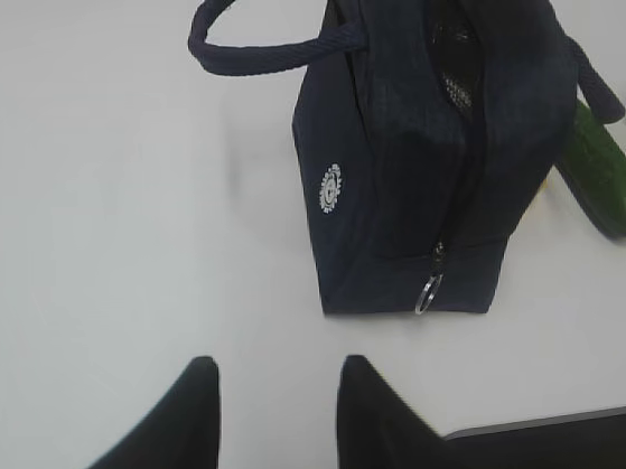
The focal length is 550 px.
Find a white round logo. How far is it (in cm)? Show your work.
Position in the image: (330, 189)
Endpoints: (325, 213), (336, 165)
Apparent span = √((336 − 325)² + (213 − 165)²) = 49 px
Physical span ≈ 3.7 cm
Depth = focal length × physical span / apparent span = 550 × 3.7 / 49 = 41.5 cm
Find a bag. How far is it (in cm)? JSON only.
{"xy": [436, 111], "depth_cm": 28.7}
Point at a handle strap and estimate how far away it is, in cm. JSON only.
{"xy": [218, 61], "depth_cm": 33.3}
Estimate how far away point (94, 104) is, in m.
0.559
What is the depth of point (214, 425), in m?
0.109
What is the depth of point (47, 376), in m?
0.384
